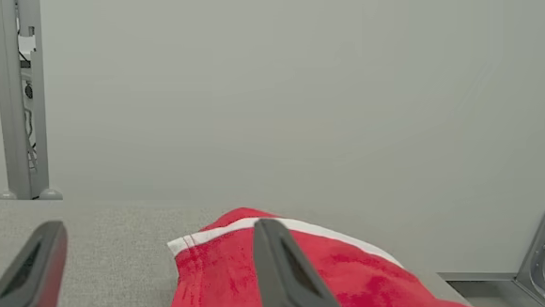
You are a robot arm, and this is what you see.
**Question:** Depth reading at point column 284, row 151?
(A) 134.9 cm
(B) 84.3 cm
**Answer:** B

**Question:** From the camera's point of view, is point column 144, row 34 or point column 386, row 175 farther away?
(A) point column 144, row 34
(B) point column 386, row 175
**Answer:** B

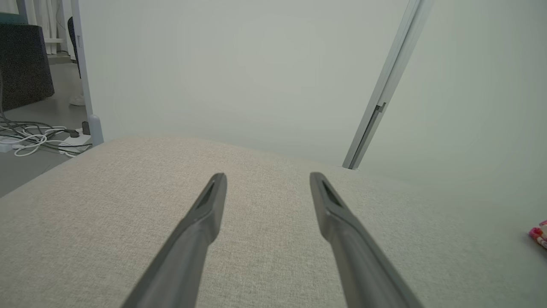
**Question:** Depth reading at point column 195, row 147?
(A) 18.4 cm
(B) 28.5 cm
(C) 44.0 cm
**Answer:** C

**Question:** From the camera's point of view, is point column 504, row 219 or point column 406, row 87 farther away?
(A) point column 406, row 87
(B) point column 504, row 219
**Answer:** A

